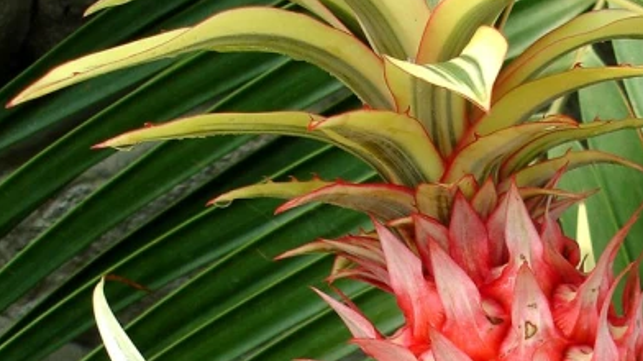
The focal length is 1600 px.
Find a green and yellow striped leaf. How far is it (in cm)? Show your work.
Pixel: (238, 36)
Edge pixels: (15, 95), (369, 50)
Size in the image = sqrt((369 - 15)^2 + (95 - 50)^2) = 357 px
True size: about 11.4 cm
Depth = focal length * true size / size in the image = 1600 * 11.4 / 357 = 51.1 cm
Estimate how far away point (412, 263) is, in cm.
54.3
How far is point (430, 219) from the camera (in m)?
0.55
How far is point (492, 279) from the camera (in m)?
0.55
